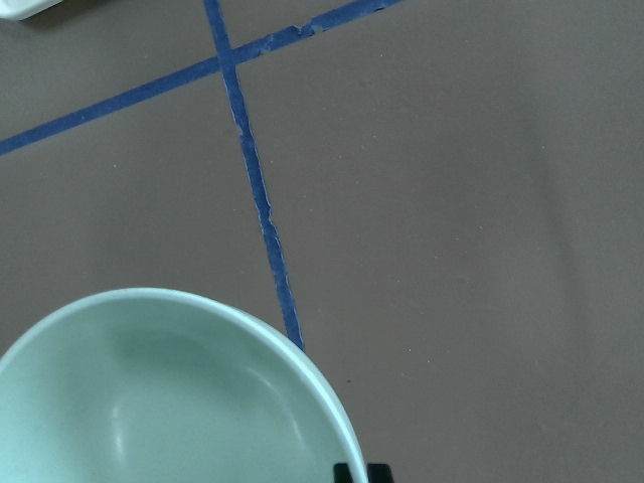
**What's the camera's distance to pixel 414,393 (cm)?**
About 27.9 cm

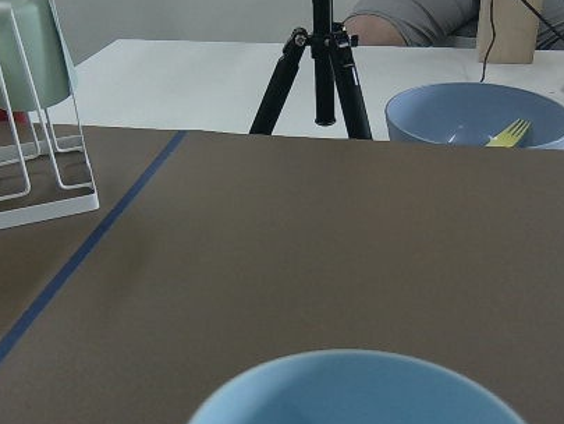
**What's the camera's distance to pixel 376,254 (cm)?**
About 45.4 cm

